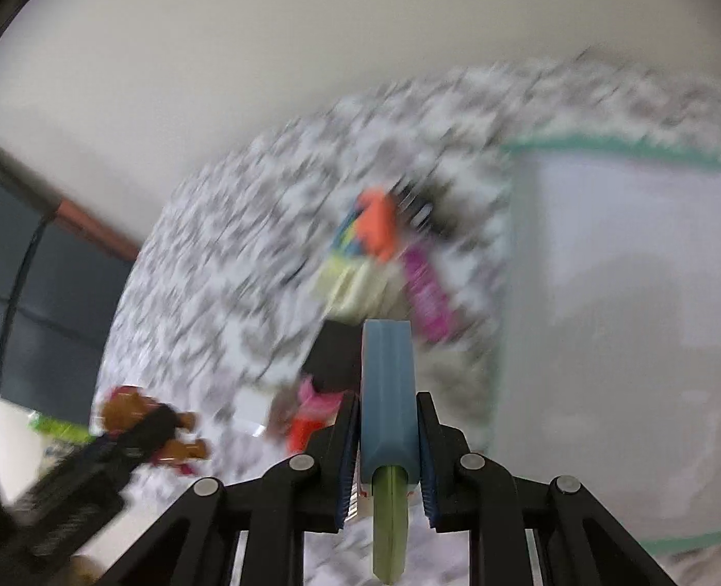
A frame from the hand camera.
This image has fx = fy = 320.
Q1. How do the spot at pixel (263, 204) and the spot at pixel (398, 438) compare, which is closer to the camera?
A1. the spot at pixel (398, 438)

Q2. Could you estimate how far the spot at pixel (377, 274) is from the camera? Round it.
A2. approx. 0.25m

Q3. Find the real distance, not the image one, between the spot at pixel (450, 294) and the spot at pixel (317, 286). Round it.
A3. approx. 0.13m

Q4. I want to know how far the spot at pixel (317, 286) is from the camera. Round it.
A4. approx. 0.30m

